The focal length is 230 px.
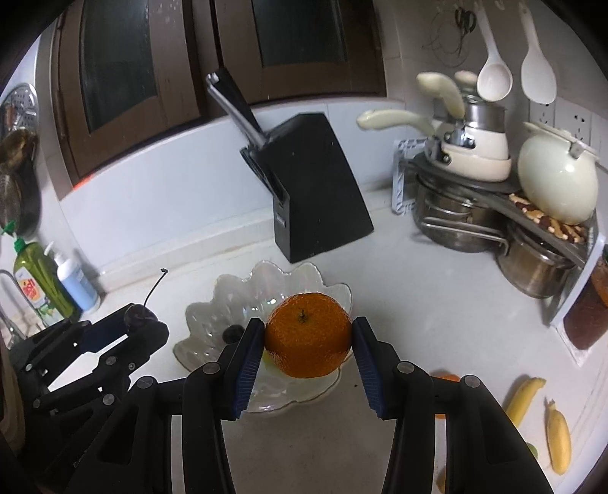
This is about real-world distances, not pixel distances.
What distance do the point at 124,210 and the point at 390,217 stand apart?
558mm

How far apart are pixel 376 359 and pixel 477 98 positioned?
0.399 m

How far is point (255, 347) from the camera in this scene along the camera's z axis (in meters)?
0.101

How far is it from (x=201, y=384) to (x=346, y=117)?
1.533 feet

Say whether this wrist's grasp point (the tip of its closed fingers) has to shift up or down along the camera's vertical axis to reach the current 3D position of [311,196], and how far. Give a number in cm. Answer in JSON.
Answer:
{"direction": "up", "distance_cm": 13.3}

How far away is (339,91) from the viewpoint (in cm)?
40.9

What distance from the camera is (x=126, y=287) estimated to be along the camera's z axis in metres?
0.414

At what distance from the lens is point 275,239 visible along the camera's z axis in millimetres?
446

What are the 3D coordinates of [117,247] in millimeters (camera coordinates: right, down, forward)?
(-408, -29, 381)

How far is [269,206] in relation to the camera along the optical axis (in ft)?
1.479

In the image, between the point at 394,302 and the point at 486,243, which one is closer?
the point at 394,302

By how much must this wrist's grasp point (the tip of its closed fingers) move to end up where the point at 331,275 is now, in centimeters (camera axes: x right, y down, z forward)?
(3.6, -1.4, 23.8)

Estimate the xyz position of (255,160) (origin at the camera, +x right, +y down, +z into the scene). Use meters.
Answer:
(-0.068, -0.134, 0.286)

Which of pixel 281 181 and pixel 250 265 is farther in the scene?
pixel 250 265

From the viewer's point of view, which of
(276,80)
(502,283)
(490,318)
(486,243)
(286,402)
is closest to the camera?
(286,402)

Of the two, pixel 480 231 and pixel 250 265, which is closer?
pixel 480 231

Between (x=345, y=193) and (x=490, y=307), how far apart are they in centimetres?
28.8

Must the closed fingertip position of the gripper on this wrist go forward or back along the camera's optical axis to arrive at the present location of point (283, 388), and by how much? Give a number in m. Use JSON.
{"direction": "forward", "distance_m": 0.068}

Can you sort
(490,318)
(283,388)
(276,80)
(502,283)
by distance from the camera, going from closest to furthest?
(283,388) < (490,318) < (502,283) < (276,80)

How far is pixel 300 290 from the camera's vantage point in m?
0.293

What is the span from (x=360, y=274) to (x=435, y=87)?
285mm

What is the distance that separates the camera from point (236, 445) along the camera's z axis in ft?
0.584

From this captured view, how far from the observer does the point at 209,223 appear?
16.96 inches

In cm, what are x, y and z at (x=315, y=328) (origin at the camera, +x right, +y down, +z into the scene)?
(0.4, 3.1, 10.7)

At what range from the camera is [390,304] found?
30.5 cm

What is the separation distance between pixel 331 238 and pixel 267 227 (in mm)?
138

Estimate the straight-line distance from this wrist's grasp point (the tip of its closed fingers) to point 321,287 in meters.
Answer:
0.150
